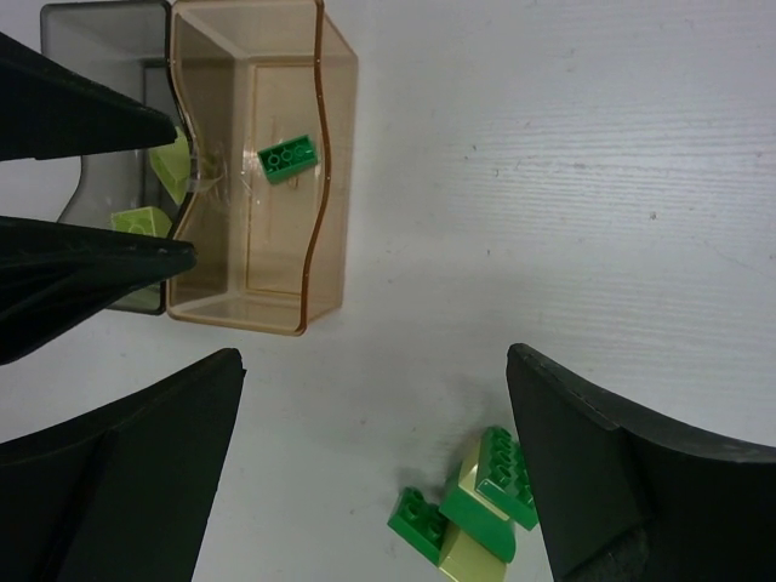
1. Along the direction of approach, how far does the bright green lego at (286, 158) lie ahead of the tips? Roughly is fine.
16 centimetres from the fingertips.
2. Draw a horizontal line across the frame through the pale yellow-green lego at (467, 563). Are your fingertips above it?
Yep.
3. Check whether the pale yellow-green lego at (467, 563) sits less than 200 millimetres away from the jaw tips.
yep
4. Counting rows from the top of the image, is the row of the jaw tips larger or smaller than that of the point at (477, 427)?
The row number is smaller for the jaw tips.
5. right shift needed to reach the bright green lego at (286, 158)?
nope
